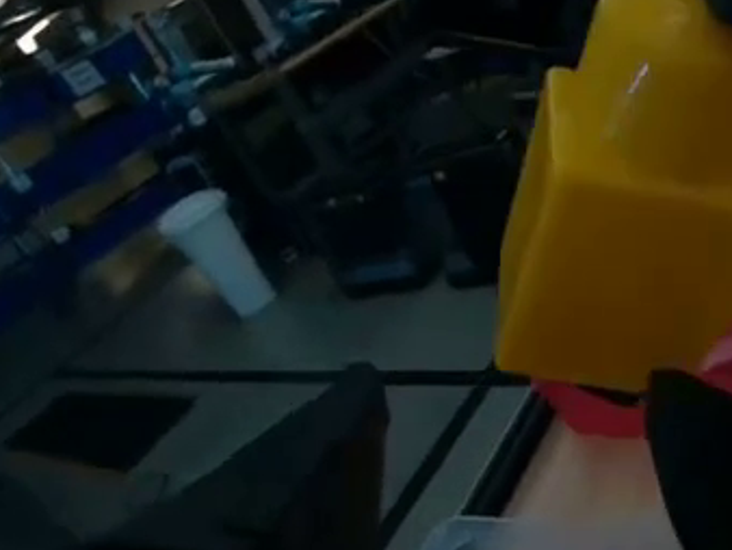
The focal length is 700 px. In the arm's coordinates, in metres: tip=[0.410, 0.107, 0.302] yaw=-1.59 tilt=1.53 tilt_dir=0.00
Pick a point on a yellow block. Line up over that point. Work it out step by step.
Yellow block: at (642, 189)
Going straight down, the gripper lands at: (535, 403)
Error right in the image ≈ 0.025 m
Error up in the image ≈ -0.012 m (measured parallel to the ground, though from here the point appears above the landing spot)
Image right, in the arm's axes = (cos(yaw), sin(yaw)) = (cos(-1.59), sin(-1.59)) = (-0.019, -1.000)
Image up, in the arm's axes = (-sin(yaw), cos(yaw)) = (1.000, -0.019)
Move = error right × image right + error up × image up = 0.025 × (-0.019, -1.000) + (-0.012) × (1.000, -0.019) = (-0.012, -0.025) m
Goal = tip + move = (0.410, 0.107) + (-0.012, -0.025) = (0.398, 0.082) m
Distance to move = √((-0.012)² + (-0.025)²) = 0.028 m
Lined up before moving (within 0.02 m)? 0.028 ≥ 0.02, so no
